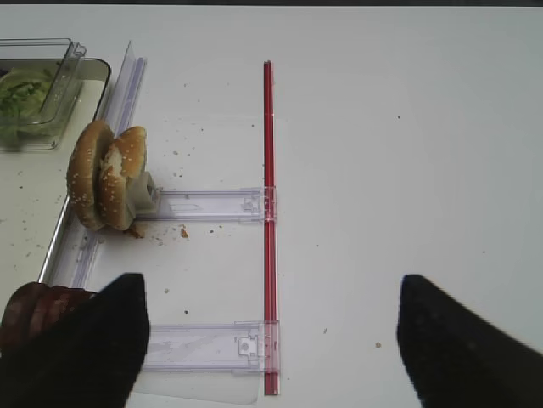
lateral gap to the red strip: 0.002 m to the left
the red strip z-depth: 0.360 m
